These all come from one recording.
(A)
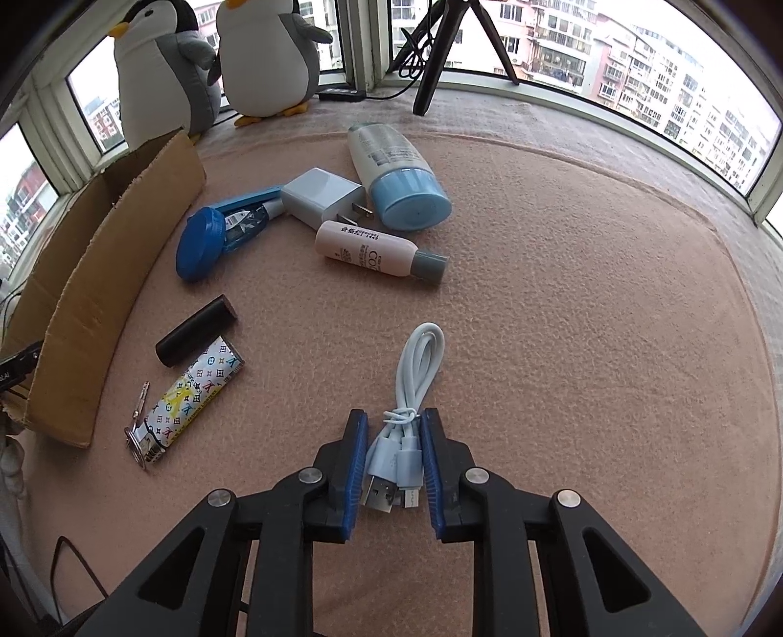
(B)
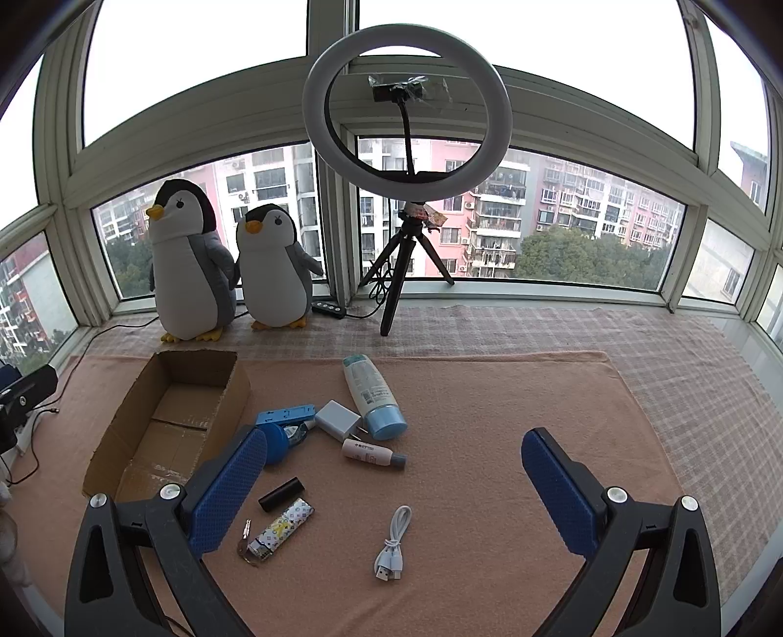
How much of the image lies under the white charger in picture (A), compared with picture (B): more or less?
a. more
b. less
a
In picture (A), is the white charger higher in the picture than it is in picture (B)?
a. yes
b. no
a
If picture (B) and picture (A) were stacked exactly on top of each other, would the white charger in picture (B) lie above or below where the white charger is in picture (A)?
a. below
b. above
a
